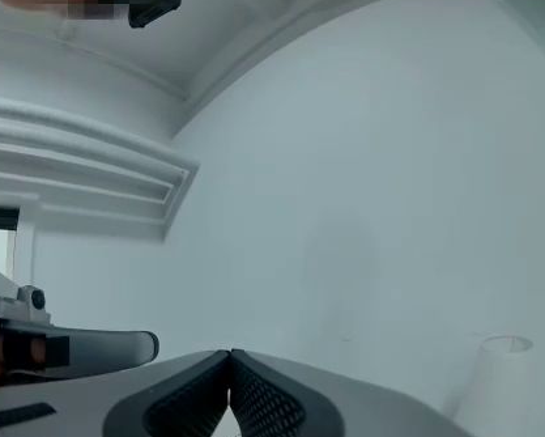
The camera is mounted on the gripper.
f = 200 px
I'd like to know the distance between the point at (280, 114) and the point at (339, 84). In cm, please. 30.4 centimetres.
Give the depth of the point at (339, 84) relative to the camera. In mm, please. 808 millimetres.
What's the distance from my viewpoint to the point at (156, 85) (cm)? 165.5 centimetres.
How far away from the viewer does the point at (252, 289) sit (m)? 0.867 metres.
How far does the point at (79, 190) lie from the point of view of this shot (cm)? 95.8 centimetres.
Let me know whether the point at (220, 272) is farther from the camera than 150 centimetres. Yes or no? No.
